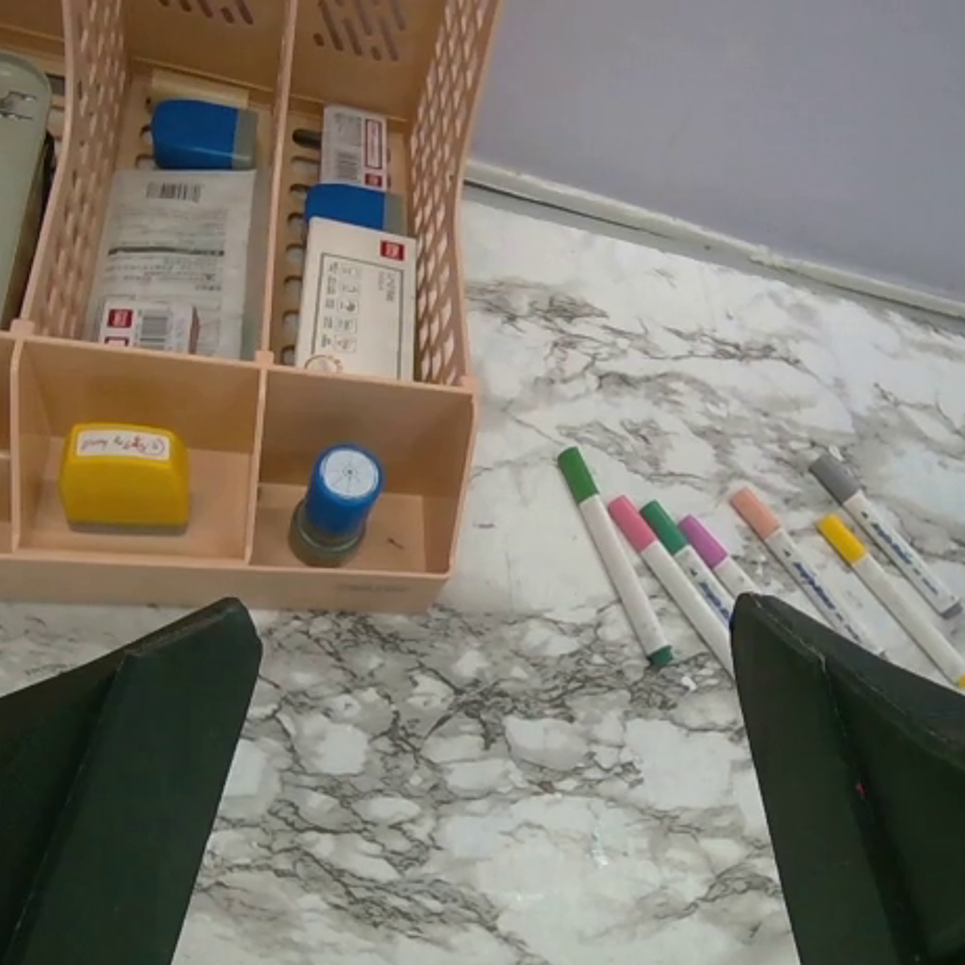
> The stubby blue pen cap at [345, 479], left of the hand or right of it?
Left.
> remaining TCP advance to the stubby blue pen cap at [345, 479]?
134 mm.
